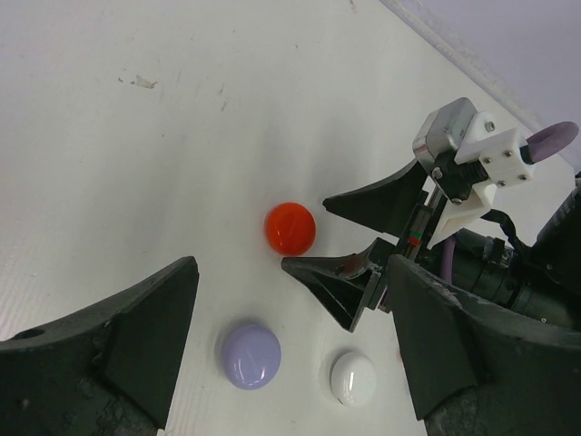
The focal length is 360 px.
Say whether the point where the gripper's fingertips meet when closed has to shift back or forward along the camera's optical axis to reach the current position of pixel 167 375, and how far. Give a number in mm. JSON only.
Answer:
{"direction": "back", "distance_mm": 35}

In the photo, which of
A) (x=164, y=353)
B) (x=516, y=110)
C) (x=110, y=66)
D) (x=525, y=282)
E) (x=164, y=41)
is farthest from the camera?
(x=516, y=110)

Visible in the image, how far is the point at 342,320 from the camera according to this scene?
10.81 inches

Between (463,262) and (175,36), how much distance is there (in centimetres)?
28.8

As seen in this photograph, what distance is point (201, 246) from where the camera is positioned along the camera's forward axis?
0.930 feet

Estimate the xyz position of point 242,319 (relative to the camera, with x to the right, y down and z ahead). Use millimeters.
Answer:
(-44, 84, 293)

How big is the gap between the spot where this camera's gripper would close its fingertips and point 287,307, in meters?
0.18

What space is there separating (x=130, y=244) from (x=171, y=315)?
0.16 m

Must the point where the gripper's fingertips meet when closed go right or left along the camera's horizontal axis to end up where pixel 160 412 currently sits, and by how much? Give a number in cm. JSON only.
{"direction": "left", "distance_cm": 4.0}

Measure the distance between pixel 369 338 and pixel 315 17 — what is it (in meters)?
0.36

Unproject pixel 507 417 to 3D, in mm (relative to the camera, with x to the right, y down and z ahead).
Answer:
(42, 40, 69)

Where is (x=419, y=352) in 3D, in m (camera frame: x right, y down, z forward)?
(0.039, 0.043, 0.112)

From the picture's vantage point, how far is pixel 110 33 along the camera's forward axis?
27.1 cm

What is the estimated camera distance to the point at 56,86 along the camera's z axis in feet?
0.80

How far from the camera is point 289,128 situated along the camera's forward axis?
351mm

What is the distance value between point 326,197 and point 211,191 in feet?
0.40

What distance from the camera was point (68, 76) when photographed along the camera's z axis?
25.0 cm

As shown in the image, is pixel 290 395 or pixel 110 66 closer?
pixel 110 66

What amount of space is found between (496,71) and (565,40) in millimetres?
90

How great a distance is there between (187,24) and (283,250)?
21.6cm

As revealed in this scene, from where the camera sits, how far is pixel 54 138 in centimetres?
24.0

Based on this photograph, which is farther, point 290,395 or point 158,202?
point 290,395

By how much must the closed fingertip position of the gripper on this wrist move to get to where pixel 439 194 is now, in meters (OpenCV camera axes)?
(0.094, -0.034, 0.077)

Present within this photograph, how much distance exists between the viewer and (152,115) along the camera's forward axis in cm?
27.9

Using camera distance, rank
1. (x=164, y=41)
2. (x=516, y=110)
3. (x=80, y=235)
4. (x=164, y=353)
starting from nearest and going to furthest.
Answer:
(x=164, y=353), (x=80, y=235), (x=164, y=41), (x=516, y=110)

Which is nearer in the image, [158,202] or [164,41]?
[158,202]

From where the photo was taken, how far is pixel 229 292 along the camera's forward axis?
0.29 meters
